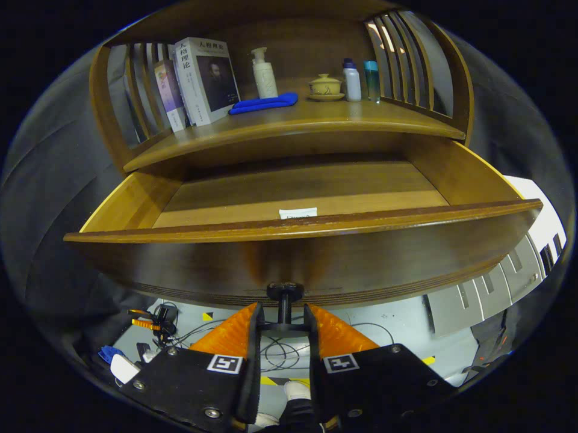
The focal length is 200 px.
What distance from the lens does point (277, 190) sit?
307 mm

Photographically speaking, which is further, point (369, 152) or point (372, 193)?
point (369, 152)

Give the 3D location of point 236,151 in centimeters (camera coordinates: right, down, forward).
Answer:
(-11.1, -16.1, 39.0)

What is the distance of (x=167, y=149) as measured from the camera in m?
0.23

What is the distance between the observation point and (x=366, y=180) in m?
0.30

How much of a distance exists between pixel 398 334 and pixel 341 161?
0.59 m

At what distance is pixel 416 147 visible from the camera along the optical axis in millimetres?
299

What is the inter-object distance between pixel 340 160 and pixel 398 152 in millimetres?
152

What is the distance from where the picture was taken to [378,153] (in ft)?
1.24

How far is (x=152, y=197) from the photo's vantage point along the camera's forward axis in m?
0.28

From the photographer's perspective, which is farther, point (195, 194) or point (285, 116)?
point (195, 194)

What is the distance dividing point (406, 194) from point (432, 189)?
6.5 cm

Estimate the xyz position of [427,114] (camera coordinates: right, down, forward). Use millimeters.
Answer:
(255, -217, 242)

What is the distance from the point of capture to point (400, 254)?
10.6 cm

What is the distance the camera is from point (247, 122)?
0.820ft

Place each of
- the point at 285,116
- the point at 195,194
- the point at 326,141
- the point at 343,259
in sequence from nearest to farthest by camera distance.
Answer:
the point at 343,259 < the point at 285,116 < the point at 195,194 < the point at 326,141

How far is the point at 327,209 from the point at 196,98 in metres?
0.33
